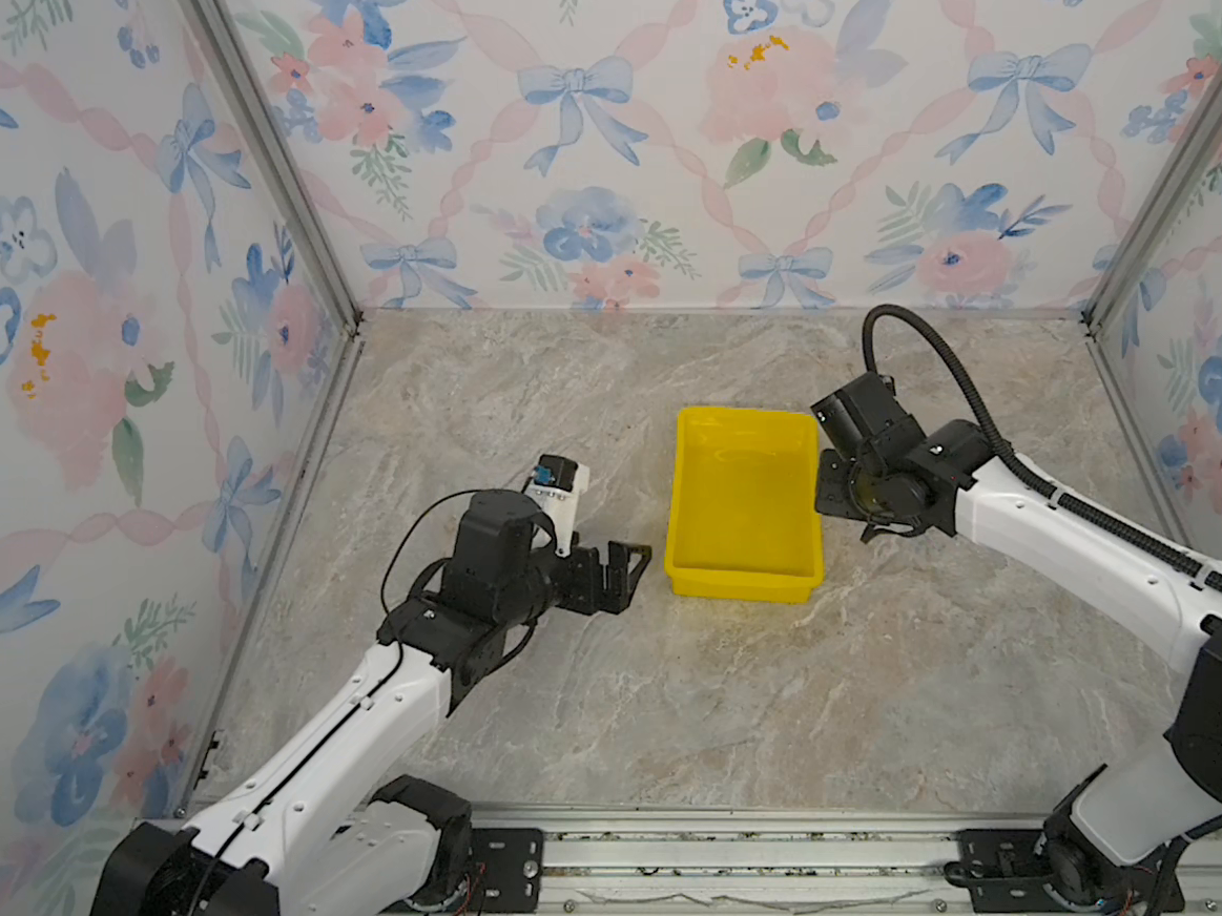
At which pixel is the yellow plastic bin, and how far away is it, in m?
(744, 528), 0.994 m
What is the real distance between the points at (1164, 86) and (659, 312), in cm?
72.9
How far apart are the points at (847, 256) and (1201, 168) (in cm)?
46.1
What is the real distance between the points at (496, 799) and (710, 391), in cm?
58.5
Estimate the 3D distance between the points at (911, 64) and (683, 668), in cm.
76.6
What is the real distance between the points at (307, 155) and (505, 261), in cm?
29.6
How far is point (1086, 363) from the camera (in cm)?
116.6
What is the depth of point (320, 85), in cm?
96.8
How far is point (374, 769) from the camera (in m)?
0.513
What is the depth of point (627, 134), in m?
1.028
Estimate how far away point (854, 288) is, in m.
1.228
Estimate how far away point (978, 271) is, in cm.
120.2
